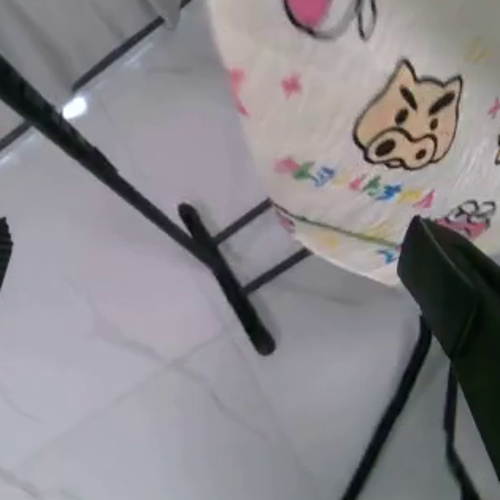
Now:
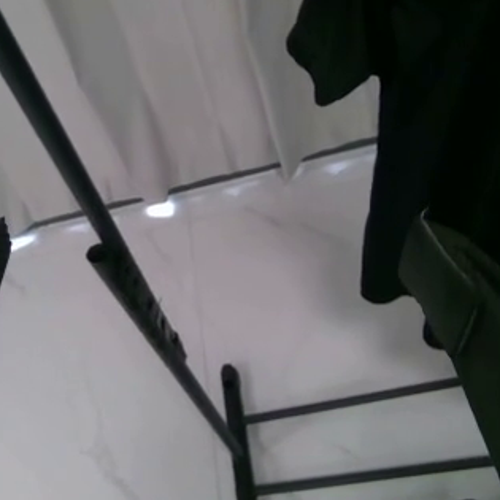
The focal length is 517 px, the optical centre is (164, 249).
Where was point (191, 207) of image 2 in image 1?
[100, 93]
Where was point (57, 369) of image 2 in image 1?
[39, 281]
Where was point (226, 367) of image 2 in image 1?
[181, 206]
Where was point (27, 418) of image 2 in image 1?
[30, 332]
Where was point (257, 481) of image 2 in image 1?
[243, 284]
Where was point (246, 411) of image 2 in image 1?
[213, 234]
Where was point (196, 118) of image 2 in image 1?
[65, 2]
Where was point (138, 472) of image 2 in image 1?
[142, 326]
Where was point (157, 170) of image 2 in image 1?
[52, 68]
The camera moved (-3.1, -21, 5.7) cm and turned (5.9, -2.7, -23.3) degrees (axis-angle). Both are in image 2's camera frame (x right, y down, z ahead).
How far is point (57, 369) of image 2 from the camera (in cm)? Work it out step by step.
In image 1: (39, 281)
Lens distortion: small
Corrected for the turn = (39, 281) rotated by (-5.9, 2.7, 23.3) degrees = (50, 286)
Shift in y = 286 − 369 = -83 px
Pixels from centre = 286 − 249 = 37 px
Depth = (focal length × move down − pixels from centre × move ahead) ÷ shift = (517 × (-21) − 37 × 5.7) ÷ (-83) = (-10857 − 210.9) ÷ (-83) = -11067.9 ÷ (-83) = 133.3 cm
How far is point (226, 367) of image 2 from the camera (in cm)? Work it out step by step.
In image 1: (181, 206)
Lens distortion: small
Corrected for the turn = (181, 206) rotated by (-5.9, 2.7, 23.3) degrees = (210, 273)
Shift in y = 273 − 367 = -94 px
Pixels from centre = 273 − 249 = 24 px
Depth = (focal length × move down − pixels from centre × move ahead) ÷ shift = (517 × (-21) − 24 × 5.7) ÷ (-94) = (-10857 − 136.8) ÷ (-94) = -10993.8 ÷ (-94) = 117.0 cm
